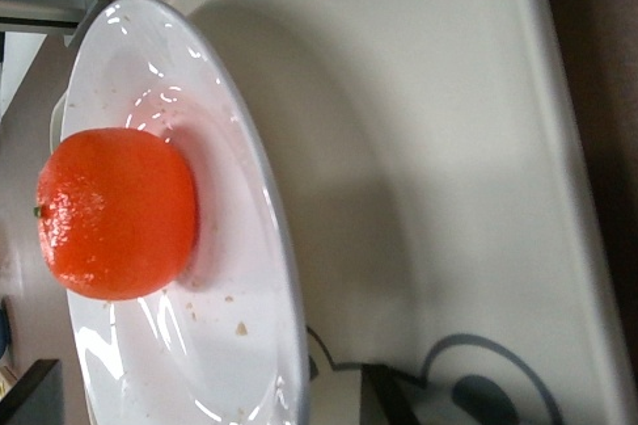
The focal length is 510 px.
- Would you say the orange seen at (118, 210) is wider than 10 cm? (Y/N)
- N
- Which is the more faraway one, the white plate seen at (193, 367) or the orange seen at (118, 210)? Tell me briefly.
- Probably the white plate.
- What's the distance between the white plate seen at (193, 367) and the orange seen at (118, 210)? (in cm) A rough figure will do. Answer in a sentence.
- My estimate is 9 cm.
